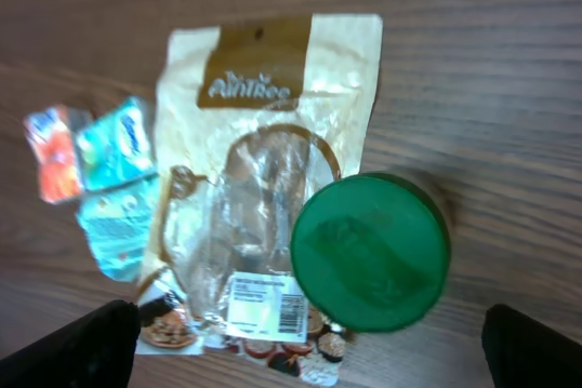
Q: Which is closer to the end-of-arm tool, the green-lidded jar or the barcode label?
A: the green-lidded jar
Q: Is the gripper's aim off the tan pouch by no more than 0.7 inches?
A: no
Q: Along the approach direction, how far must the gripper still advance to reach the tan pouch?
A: 5.3 inches
